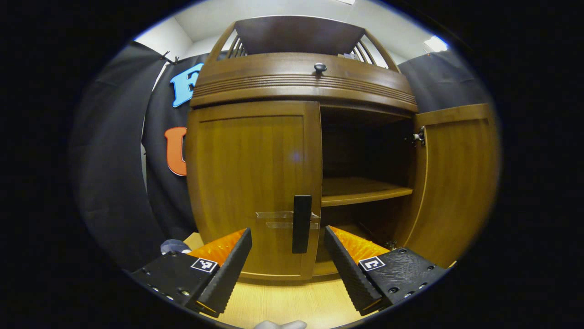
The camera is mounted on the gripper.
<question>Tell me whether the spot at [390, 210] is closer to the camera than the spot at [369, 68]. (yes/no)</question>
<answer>no</answer>
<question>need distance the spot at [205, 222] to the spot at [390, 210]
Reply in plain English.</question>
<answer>I get 520 mm.</answer>
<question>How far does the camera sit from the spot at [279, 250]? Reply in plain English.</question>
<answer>Maybe 276 mm.</answer>
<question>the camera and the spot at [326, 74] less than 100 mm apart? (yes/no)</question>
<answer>no</answer>
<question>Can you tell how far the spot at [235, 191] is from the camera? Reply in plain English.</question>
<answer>258 mm, roughly.</answer>
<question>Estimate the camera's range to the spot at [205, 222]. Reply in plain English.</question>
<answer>It's 263 mm away.</answer>
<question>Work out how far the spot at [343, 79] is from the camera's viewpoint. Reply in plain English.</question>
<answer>240 mm or so.</answer>
